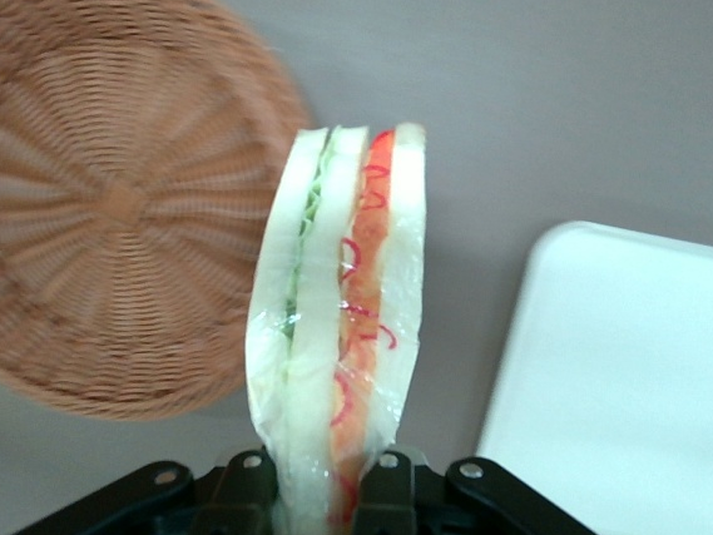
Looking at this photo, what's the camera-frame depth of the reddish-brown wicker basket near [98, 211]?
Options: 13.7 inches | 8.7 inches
13.7 inches
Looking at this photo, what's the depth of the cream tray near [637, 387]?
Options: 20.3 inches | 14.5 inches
14.5 inches
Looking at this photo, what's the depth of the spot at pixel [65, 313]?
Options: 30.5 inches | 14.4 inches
14.4 inches
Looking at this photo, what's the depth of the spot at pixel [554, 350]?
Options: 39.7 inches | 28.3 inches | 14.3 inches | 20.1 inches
14.3 inches
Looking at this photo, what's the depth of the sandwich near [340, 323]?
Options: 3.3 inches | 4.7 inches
4.7 inches
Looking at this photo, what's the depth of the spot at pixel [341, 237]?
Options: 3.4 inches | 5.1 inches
5.1 inches
